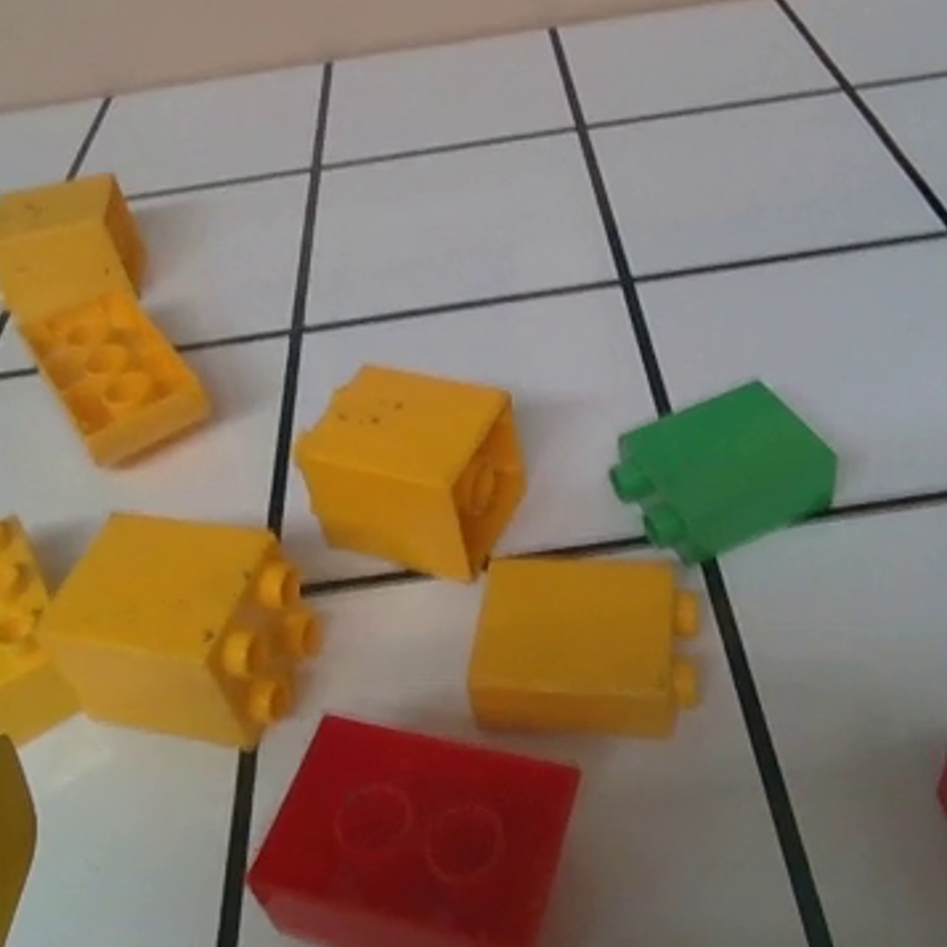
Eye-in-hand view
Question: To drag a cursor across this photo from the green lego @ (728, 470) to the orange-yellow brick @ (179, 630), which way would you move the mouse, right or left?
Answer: Left

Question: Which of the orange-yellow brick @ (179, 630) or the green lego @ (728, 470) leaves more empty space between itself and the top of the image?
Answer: The orange-yellow brick

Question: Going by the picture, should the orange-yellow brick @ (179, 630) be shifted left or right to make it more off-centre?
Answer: Left

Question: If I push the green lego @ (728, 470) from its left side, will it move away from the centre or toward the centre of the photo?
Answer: Away from the centre

